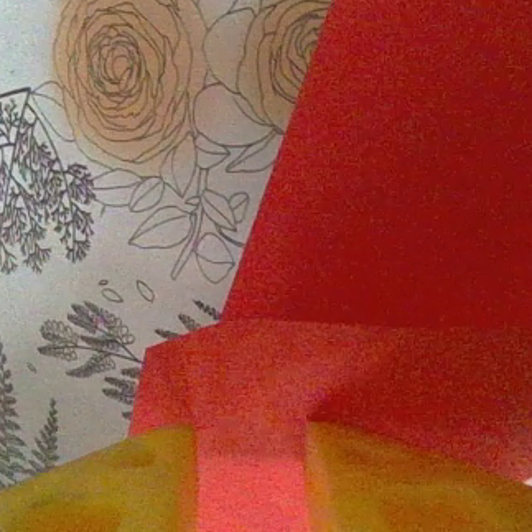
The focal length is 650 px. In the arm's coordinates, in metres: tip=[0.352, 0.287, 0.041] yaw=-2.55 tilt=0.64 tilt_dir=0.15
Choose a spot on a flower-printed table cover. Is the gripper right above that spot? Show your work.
Flower-printed table cover: at (14, 43)
Where the gripper would land: (251, 453)
Gap right in the image ≈ -0.077 m
Gap up in the image ≈ 0.064 m
Image right, in the arm's axes = (cos(yaw), sin(yaw)) = (cos(-2.55), sin(-2.55)) = (-0.830, -0.558)
Image up, in the arm's axes = (-sin(yaw), cos(yaw)) = (0.558, -0.830)
Move = gap right · image right + gap up · image up = -0.077 · (-0.830, -0.558) + 0.064 · (0.558, -0.830) = (0.100, -0.010) m
New position = tip + move = (0.352, 0.287) + (0.100, -0.010) = (0.452, 0.277) m
Length of the move = √(0.100² + (-0.010)²) = 0.100 m
Lined up (within 0.02 m)? 0.100 ≥ 0.02, so no
